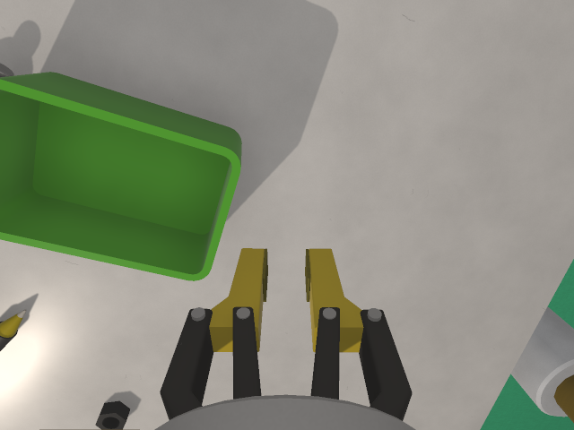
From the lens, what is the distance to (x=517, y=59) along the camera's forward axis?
27.4 centimetres

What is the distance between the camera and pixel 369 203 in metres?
0.310

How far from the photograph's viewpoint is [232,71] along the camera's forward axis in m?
0.258

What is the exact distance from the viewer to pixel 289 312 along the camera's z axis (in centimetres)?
34.6

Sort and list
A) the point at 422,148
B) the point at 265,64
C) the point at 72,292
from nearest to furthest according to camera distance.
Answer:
the point at 265,64, the point at 422,148, the point at 72,292

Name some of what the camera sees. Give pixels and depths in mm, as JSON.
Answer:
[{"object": "nut", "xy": [110, 414], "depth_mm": 357}, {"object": "bin", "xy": [113, 176], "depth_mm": 276}]

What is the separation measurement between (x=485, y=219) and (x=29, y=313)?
402 millimetres

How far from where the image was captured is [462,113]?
11.28 inches

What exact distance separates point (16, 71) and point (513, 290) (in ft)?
1.466

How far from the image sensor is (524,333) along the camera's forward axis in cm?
38.8

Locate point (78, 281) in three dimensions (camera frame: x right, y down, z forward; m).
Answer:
(-0.174, 0.056, 0.311)

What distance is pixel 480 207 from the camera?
322mm

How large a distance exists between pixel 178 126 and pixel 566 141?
30.4 centimetres

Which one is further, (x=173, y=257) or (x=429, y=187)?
(x=429, y=187)

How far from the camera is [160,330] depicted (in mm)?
340

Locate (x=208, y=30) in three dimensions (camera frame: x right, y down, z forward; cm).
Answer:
(-5.2, -12.2, 24.7)

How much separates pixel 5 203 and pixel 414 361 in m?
0.382

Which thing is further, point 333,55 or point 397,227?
point 397,227
